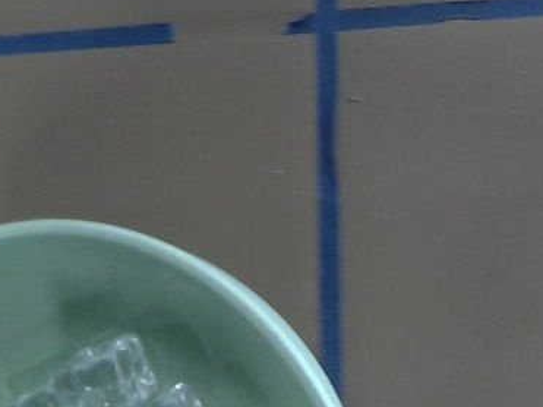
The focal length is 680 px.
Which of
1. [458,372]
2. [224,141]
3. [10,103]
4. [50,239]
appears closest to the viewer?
[50,239]

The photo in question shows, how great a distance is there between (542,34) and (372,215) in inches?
4.32

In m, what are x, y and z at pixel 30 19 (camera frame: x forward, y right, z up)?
(0.334, -0.119, 0.091)

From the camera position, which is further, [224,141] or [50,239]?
[224,141]

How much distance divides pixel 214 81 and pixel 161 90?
2.6 cm

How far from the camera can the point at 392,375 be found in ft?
0.980

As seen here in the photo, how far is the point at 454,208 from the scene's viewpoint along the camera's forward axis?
29.4 cm

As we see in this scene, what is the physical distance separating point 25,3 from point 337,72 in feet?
0.523

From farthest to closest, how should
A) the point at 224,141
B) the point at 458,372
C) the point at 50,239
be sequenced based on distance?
the point at 224,141 → the point at 458,372 → the point at 50,239

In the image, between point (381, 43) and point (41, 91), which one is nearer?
point (381, 43)

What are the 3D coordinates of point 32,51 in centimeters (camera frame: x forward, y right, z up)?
(33.3, -11.7, 7.4)

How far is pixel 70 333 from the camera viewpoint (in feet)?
0.680

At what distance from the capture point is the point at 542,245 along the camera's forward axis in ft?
0.941

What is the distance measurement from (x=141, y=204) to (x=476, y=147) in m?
0.156

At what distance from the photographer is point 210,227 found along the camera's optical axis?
12.40 inches

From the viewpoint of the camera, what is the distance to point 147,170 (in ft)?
1.054

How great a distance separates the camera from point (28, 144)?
0.333 metres

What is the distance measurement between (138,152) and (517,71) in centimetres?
17.7

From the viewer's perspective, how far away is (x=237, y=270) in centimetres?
31.2

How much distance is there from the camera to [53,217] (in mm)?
329

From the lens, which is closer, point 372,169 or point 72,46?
point 372,169

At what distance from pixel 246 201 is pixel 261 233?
0.016m

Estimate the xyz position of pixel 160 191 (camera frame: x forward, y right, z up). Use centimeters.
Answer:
(32.0, -5.2, 0.6)
